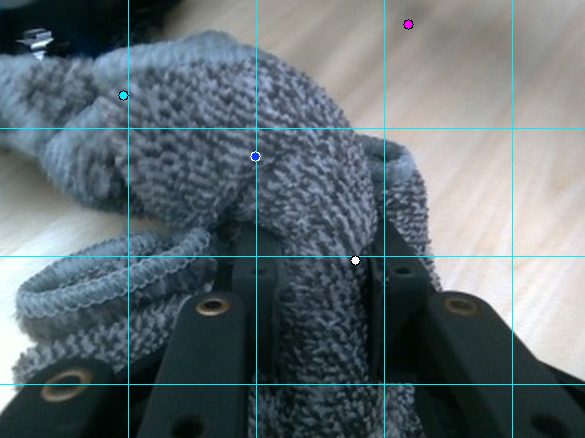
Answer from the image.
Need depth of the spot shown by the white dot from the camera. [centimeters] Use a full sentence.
Judging by eye, the spot shown by the white dot is 7.5 centimeters from the camera.
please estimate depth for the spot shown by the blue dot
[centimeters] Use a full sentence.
The spot shown by the blue dot is at a depth of 7.3 centimeters.
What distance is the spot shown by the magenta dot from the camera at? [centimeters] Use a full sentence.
In camera coordinates, the spot shown by the magenta dot has a depth of 17.5 centimeters.
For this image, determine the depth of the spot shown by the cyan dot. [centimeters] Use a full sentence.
The distance from the camera to the spot shown by the cyan dot is 6.8 centimeters.
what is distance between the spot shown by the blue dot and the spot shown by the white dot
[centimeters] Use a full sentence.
The vector from the spot shown by the blue dot to the spot shown by the white dot has a length of 2.7 centimeters.
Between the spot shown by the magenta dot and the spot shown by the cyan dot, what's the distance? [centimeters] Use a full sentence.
The straight-line distance between the spot shown by the magenta dot and the spot shown by the cyan dot is 14.8 centimeters.
